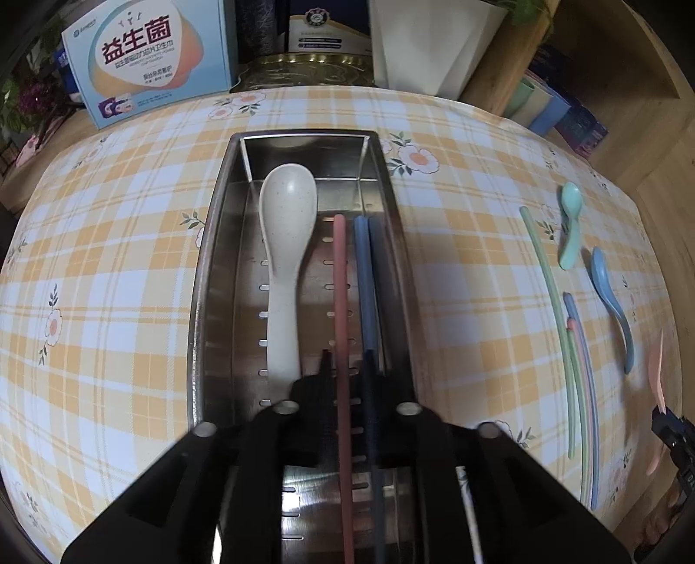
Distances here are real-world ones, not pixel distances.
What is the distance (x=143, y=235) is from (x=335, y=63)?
424 millimetres

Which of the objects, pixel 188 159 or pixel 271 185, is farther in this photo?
pixel 188 159

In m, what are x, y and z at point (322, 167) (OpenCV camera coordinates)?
(-0.016, -0.086, 0.176)

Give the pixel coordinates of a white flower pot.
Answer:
(434,39)

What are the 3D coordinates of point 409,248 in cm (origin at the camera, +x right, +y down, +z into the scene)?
(4.2, -2.6, 17.2)

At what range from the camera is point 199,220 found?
160 millimetres

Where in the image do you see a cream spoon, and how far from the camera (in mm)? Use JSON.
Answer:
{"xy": [286, 242], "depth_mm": 144}

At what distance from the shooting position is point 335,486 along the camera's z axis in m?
0.110

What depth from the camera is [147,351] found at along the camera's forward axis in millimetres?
122

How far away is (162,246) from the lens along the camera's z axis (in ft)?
0.490

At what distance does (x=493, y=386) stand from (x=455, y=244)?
10.1 cm

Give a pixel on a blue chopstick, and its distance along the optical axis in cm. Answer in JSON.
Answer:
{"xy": [362, 277], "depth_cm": 15.0}

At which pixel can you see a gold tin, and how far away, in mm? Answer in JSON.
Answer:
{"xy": [303, 72], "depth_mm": 319}

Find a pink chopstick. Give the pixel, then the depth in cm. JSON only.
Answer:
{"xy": [341, 303], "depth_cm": 14.3}

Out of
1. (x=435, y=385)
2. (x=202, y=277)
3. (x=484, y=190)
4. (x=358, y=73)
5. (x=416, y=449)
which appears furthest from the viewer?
(x=358, y=73)

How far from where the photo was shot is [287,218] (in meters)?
0.151

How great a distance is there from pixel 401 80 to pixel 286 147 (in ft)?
0.746

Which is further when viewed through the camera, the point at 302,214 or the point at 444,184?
the point at 444,184

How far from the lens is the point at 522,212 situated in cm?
20.7

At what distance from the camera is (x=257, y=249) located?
6.18 inches

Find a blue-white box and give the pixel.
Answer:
(147, 57)

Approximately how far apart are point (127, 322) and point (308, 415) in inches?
5.34

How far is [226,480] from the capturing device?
59mm
